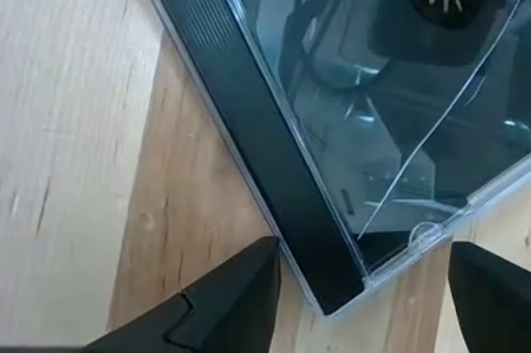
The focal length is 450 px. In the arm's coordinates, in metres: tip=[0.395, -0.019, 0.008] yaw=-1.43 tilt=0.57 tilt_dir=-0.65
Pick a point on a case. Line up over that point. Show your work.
Case: at (411, 58)
Spot straight below the gripper: (374, 263)
Error right in the picture ≈ 0.009 m
Error up in the picture ≈ 0.051 m
Picture right, in the arm's axes = (cos(yaw), sin(yaw)) = (cos(-1.43), sin(-1.43)) = (0.140, -0.990)
Picture up, in the arm's axes = (-sin(yaw), cos(yaw)) = (0.990, 0.140)
Move = error right × picture right + error up × picture up = 0.009 × (0.140, -0.990) + 0.051 × (0.990, 0.140) = (0.052, -0.002) m
New position = tip + move = (0.395, -0.019) + (0.052, -0.002) = (0.447, -0.021) m
Distance to move = √(0.052² + (-0.002)²) = 0.052 m
Already lined up (within 0.02 m)? 0.052 ≥ 0.02, so no
